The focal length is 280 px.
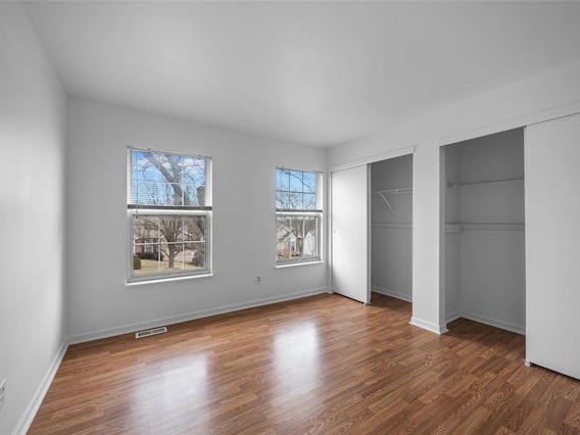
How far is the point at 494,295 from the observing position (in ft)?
11.0

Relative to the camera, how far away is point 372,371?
93.2 inches

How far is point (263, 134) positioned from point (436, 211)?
257 cm

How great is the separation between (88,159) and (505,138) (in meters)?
4.80

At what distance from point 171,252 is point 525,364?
3.92m

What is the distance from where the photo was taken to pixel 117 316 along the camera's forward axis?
10.6 ft

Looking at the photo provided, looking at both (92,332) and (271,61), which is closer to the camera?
(271,61)

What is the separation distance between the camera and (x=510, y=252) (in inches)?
127

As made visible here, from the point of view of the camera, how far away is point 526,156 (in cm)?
245

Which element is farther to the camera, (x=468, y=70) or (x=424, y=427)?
(x=468, y=70)

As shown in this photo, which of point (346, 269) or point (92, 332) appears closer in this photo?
point (92, 332)

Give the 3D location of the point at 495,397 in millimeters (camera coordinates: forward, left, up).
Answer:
(1982, -1509, -1319)

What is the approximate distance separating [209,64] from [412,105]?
84.6 inches

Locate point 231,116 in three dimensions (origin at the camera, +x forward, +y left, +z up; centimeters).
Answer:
(347, 71, 124)

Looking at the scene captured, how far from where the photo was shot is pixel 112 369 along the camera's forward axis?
2495mm

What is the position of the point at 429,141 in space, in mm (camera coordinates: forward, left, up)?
(3254, -1664, 904)

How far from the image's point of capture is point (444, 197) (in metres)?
3.21

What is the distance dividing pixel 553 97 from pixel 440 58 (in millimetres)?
1078

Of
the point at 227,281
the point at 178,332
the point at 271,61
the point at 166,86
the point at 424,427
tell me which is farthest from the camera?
the point at 227,281

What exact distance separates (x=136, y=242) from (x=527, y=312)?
4.13 meters

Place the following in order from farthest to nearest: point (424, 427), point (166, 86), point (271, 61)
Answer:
1. point (166, 86)
2. point (271, 61)
3. point (424, 427)

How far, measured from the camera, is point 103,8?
1.74 metres

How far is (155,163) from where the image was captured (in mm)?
3493
